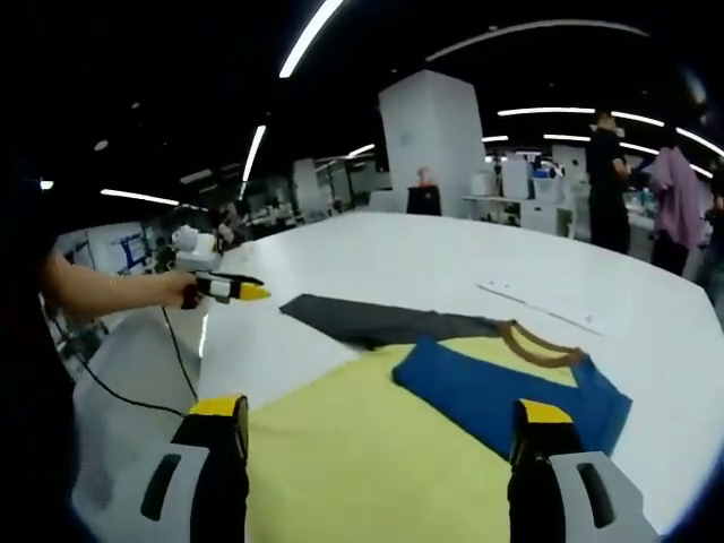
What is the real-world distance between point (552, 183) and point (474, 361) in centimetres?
230.9

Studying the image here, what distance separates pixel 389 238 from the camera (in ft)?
3.16

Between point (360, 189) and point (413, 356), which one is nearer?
point (413, 356)

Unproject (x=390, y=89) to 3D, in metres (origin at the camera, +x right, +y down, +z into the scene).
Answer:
(0.227, -2.900, 2.541)

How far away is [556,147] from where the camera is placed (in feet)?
12.37

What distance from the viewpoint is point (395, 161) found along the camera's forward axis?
304.6 cm

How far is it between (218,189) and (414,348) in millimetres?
6013

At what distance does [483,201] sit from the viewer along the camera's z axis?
8.752 feet

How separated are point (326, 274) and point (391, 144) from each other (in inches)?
122.33

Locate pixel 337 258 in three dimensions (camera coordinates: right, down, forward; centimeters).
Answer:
(-12.8, -11.4, 81.3)

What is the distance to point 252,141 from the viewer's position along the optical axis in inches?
145.44

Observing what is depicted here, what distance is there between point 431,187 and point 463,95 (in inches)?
65.44

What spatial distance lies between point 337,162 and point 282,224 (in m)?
1.92

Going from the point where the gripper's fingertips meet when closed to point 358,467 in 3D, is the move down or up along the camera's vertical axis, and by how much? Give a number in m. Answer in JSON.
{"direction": "down", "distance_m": 0.114}

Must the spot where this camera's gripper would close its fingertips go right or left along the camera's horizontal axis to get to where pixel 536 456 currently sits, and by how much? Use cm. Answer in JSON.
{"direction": "right", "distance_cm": 4.4}

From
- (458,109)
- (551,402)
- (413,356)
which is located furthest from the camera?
(458,109)

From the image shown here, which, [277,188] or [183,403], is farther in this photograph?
[277,188]

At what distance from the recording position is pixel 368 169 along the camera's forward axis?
15.958 feet

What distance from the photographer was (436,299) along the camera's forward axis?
0.46 metres

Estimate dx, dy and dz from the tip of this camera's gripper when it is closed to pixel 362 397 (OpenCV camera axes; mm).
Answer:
(-26, 72, 142)

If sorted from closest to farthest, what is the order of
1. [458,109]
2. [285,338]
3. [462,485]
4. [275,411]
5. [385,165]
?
1. [462,485]
2. [275,411]
3. [285,338]
4. [458,109]
5. [385,165]

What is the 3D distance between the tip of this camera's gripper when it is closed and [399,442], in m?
0.13

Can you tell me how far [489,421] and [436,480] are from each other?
84 millimetres

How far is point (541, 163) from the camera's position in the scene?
334.8 centimetres

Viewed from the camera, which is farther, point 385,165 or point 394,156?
point 385,165

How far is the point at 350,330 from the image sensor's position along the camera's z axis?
0.40 meters

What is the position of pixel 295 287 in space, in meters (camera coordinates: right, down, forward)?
(-0.212, -0.010, 0.622)
